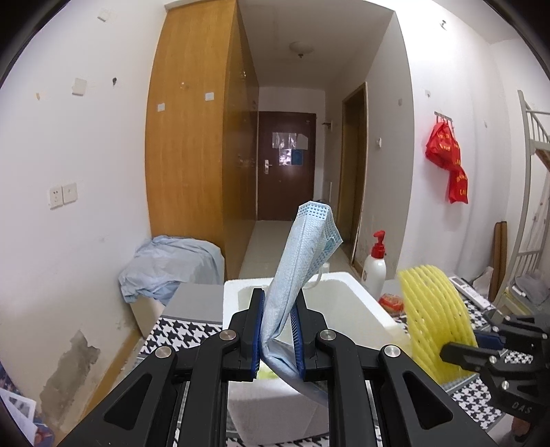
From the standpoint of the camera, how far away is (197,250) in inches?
51.07

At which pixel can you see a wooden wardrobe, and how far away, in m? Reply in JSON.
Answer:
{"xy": [193, 138], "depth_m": 1.199}

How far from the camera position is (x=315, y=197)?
12.777 ft

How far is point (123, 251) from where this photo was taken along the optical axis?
107.0 centimetres

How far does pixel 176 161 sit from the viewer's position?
1.250m

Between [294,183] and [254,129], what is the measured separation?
1.233 meters

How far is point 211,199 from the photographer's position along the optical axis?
4.431 ft

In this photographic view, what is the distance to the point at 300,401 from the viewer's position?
119 mm

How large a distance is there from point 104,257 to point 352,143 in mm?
2868

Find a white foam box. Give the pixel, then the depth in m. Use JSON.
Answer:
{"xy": [358, 309], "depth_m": 0.244}

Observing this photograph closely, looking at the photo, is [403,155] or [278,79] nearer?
[403,155]

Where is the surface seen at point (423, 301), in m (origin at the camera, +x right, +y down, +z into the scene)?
(0.119, 0.050, 0.136)

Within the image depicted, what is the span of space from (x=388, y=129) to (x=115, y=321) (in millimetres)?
2416

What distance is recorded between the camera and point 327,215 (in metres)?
0.123

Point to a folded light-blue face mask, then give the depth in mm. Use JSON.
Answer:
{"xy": [303, 254], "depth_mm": 105}

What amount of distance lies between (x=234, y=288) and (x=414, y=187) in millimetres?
1445

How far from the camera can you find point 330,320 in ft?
0.946

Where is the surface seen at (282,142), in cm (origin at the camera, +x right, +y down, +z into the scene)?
(9.6, -173.7, 354.5)

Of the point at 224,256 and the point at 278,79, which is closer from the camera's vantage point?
the point at 224,256
